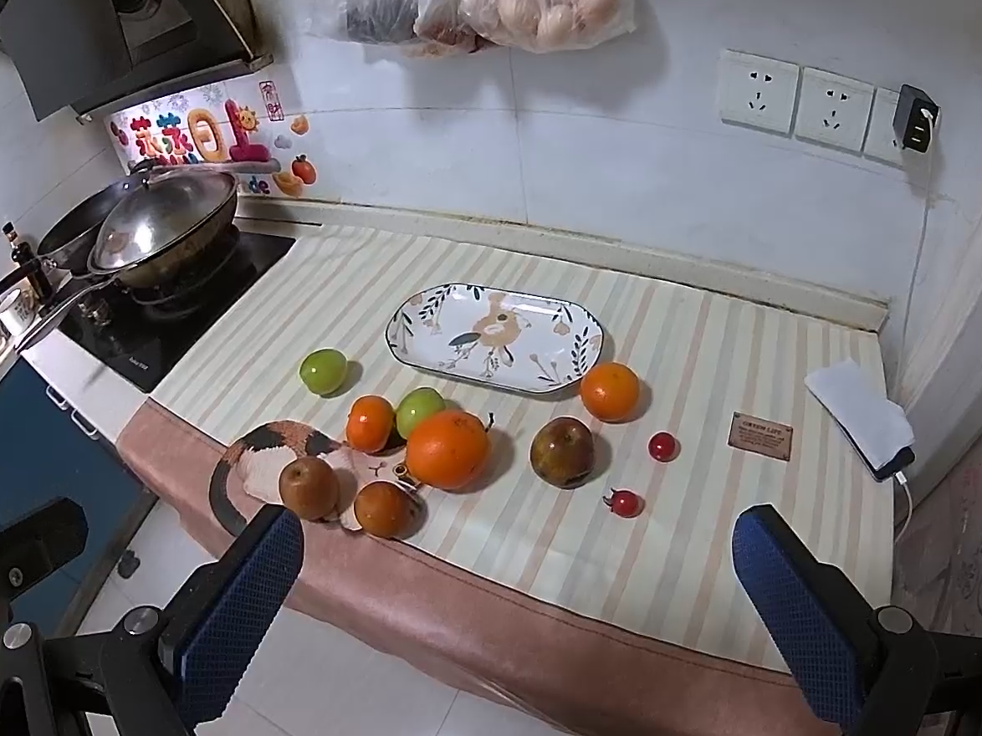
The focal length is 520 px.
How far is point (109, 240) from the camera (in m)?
0.676
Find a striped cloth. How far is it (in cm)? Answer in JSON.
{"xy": [689, 546], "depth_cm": 46.3}
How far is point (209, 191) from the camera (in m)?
0.767
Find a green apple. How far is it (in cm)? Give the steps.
Position in the image: (421, 410)
Edges: (395, 425), (438, 392)
Apparent span = √((438 - 395)² + (425 - 392)²) = 54 px
True span ≈ 6.1 cm
Depth = focal length × true span / apparent span = 520 × 6.1 / 54 = 58.7 cm
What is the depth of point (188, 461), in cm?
57.9
